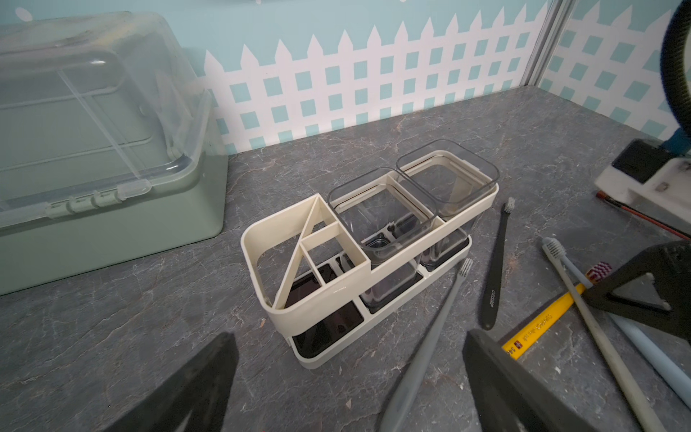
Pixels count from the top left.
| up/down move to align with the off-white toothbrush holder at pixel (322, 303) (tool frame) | down 3.3 cm |
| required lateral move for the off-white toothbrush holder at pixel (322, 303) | left |
